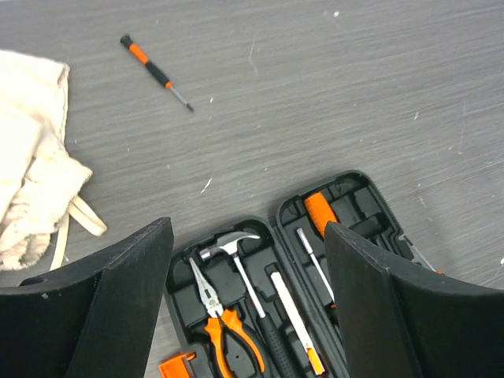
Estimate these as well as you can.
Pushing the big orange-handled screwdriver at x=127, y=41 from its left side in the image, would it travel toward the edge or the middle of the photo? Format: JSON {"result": "the middle"}
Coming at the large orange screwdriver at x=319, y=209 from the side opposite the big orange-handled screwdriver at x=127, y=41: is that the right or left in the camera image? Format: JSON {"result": "right"}
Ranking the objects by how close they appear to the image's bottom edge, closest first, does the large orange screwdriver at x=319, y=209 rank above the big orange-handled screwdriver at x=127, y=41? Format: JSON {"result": "yes"}
